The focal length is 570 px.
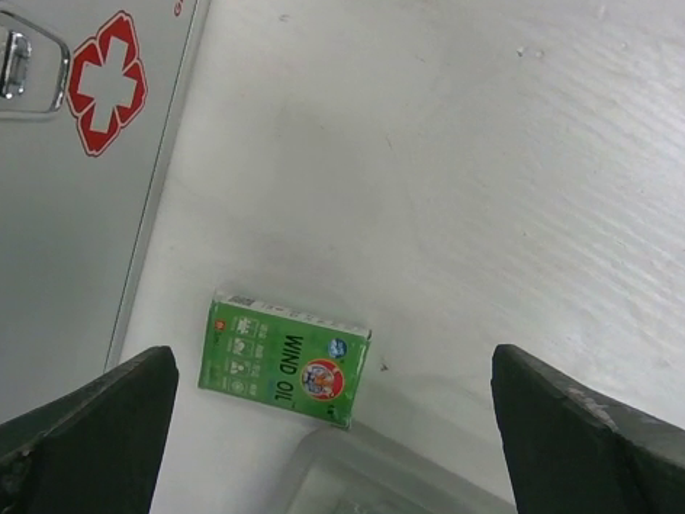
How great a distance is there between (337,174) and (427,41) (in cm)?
5.3

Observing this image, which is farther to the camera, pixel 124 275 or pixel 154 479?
pixel 124 275

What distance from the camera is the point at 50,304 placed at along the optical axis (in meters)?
0.171

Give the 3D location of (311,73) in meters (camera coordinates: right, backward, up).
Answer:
(-0.011, -0.199, 0.063)

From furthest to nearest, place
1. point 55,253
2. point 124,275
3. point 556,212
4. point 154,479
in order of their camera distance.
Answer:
point 124,275
point 556,212
point 55,253
point 154,479

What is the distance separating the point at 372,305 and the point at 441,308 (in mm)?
25

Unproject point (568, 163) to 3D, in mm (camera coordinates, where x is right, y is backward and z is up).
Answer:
(74, -187, 31)

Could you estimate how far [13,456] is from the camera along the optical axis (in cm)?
7.8

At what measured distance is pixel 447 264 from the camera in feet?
0.648

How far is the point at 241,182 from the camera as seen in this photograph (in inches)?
8.20

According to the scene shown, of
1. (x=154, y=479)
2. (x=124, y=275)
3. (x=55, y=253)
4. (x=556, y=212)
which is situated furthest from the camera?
(x=124, y=275)

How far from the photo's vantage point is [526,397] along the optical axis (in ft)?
0.393

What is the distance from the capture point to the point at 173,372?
14.6 centimetres

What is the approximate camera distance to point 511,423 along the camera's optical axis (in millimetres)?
130

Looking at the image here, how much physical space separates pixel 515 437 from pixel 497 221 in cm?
8.6

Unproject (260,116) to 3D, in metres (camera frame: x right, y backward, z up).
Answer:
(-0.029, -0.204, 0.050)

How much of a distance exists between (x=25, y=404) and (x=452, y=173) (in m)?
0.158

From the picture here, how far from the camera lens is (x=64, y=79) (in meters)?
0.142

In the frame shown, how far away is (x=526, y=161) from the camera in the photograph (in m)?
0.189

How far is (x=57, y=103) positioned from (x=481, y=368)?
0.504ft

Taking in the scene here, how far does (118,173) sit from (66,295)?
0.139 feet

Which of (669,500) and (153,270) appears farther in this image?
(153,270)

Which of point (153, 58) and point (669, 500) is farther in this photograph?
point (153, 58)
